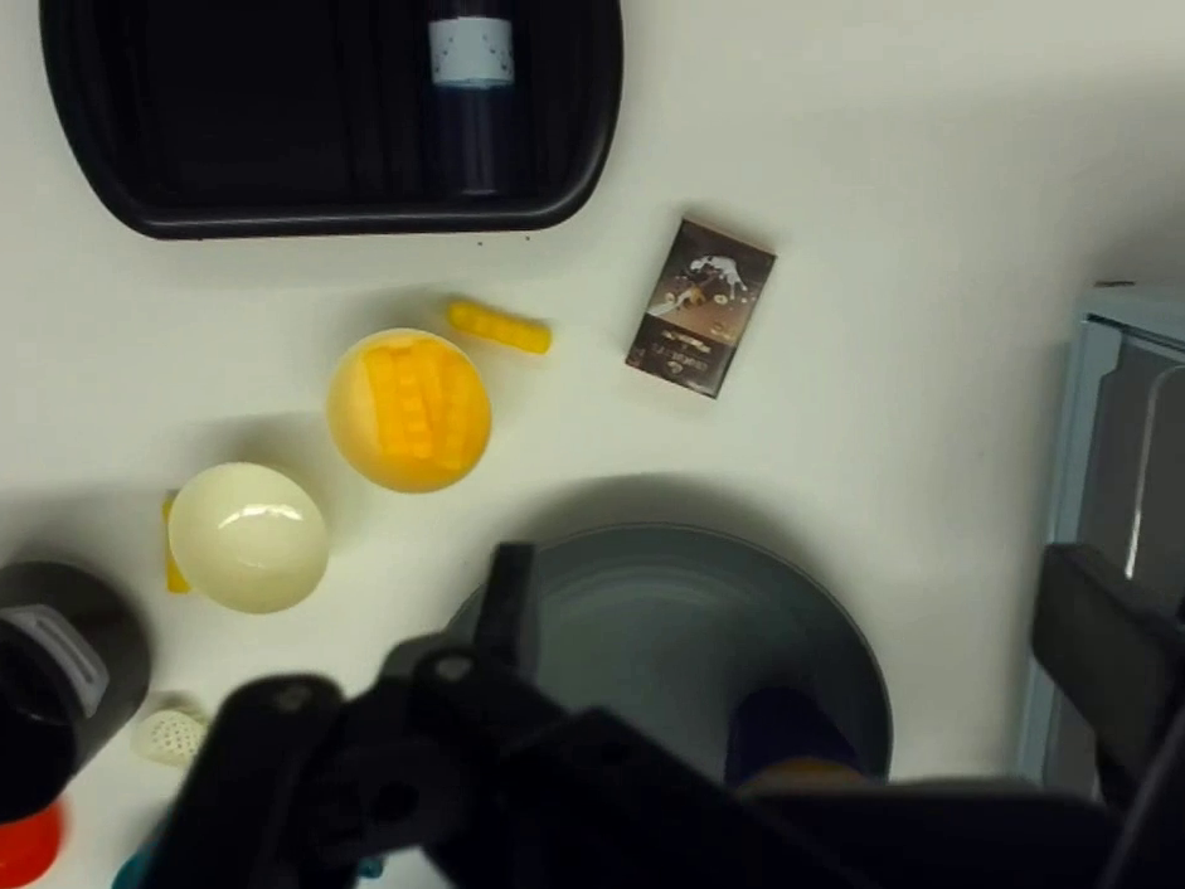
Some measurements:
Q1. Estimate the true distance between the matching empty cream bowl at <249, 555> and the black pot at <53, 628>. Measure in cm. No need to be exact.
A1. 9 centimeters

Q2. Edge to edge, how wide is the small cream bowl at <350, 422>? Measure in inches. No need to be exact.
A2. 3 inches

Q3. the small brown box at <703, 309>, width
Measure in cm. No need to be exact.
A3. 5 centimeters

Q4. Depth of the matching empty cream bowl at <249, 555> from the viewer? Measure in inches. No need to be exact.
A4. 19 inches

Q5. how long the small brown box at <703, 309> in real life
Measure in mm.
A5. 74 millimeters

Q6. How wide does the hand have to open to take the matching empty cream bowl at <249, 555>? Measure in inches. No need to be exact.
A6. 3 inches

